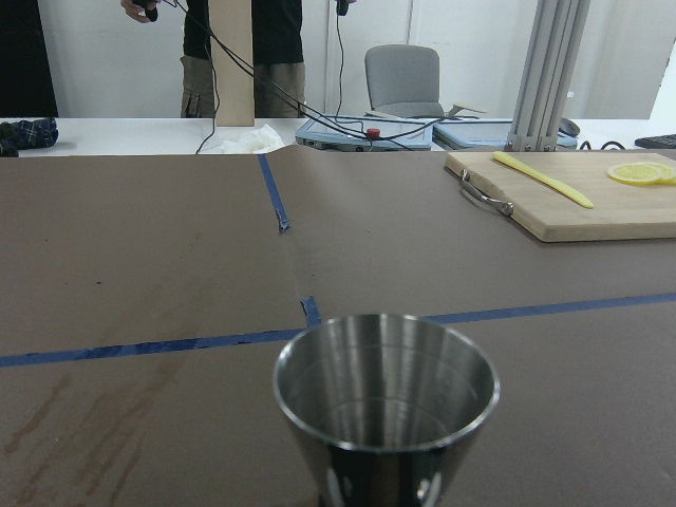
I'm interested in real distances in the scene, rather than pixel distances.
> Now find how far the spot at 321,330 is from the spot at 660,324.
267 millimetres
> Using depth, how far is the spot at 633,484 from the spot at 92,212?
460 millimetres
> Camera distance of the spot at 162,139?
1076 millimetres
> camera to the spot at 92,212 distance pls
461 millimetres
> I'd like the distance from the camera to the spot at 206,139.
1039 millimetres
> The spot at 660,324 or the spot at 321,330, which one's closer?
the spot at 321,330
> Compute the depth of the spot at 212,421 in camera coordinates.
245 millimetres
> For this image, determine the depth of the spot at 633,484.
225 millimetres
